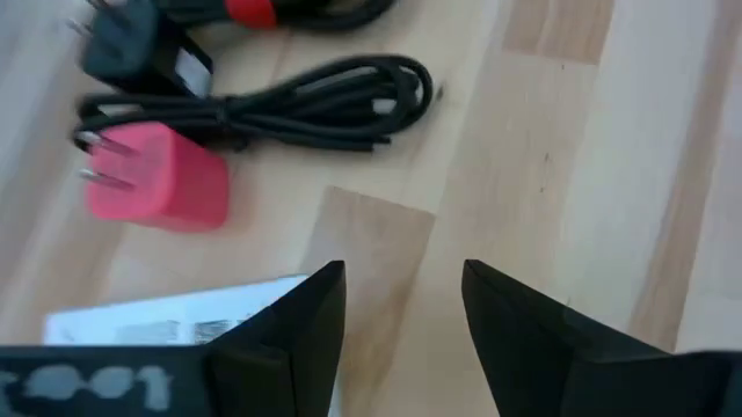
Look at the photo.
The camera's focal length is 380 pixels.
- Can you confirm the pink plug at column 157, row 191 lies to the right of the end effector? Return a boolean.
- false
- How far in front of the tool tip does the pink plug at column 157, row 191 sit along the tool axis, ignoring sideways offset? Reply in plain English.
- The approach depth from the fingertips to the pink plug at column 157, row 191 is about 25 millimeters.
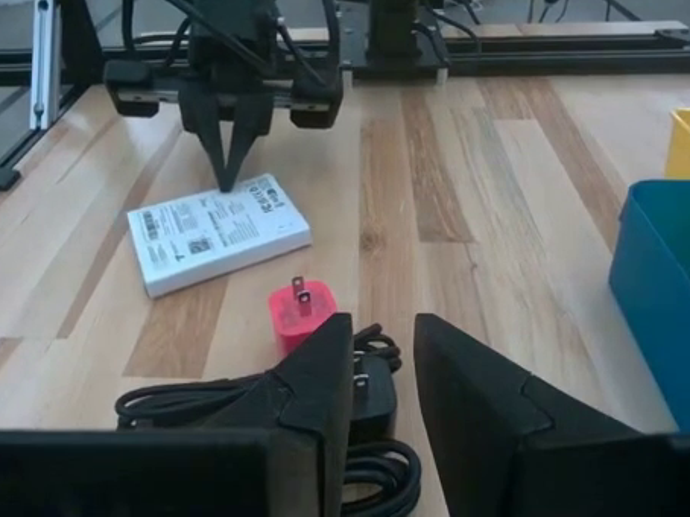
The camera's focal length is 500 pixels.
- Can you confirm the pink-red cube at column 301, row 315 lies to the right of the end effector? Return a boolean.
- false
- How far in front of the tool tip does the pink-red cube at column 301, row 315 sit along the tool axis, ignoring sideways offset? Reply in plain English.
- The approach depth from the fingertips to the pink-red cube at column 301, row 315 is about 134 millimeters.
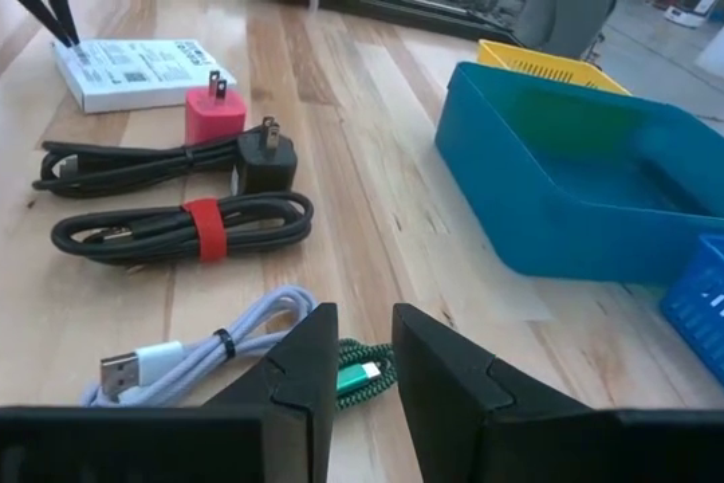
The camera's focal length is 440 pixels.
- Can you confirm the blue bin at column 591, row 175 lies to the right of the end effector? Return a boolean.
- true
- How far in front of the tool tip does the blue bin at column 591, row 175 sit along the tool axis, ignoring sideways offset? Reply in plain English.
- The approach depth from the fingertips to the blue bin at column 591, row 175 is about 323 millimeters.
